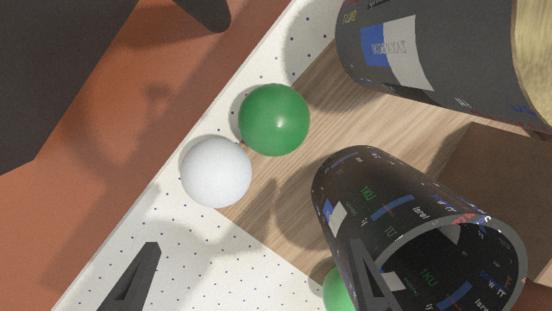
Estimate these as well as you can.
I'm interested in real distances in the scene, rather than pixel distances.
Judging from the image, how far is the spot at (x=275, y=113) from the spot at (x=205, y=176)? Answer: 1.8 inches
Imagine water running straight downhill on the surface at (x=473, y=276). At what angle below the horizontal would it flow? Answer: 89°
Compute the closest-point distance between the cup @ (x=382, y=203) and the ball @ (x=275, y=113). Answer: 1.1 inches
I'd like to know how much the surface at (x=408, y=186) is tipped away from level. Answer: 89°
